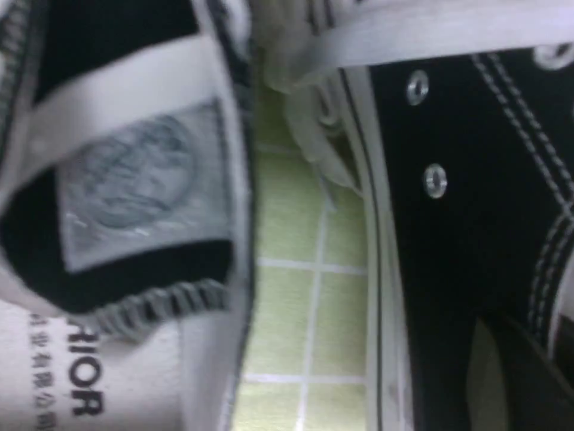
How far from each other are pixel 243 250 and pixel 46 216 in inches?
1.55

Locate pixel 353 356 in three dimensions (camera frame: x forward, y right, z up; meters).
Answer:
(0.197, 0.024, -0.052)

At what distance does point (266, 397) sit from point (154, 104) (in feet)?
0.392

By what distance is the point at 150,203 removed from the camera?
0.327ft

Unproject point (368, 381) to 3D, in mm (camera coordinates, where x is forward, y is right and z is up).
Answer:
(195, 30, -61)

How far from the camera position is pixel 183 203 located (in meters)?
0.099

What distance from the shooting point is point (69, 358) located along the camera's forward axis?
0.508 ft

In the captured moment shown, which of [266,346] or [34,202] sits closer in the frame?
[34,202]

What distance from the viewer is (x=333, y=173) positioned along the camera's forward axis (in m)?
0.189

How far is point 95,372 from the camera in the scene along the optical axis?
157 mm

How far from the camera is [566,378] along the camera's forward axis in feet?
0.302

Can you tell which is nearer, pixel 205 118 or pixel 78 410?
pixel 205 118

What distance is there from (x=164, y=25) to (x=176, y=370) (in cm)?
10.2

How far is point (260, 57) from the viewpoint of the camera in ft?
0.592

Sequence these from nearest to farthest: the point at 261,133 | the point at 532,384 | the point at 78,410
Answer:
the point at 532,384
the point at 78,410
the point at 261,133

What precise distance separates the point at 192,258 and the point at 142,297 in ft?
0.035

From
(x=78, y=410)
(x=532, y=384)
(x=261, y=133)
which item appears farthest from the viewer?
(x=261, y=133)

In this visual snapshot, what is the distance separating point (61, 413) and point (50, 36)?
0.342ft

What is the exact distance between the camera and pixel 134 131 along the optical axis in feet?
0.330

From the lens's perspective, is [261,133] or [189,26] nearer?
[189,26]

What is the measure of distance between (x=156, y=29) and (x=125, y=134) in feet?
0.068

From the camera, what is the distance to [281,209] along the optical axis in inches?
7.54

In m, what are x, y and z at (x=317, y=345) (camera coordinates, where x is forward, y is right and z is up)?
(0.193, 0.011, -0.047)
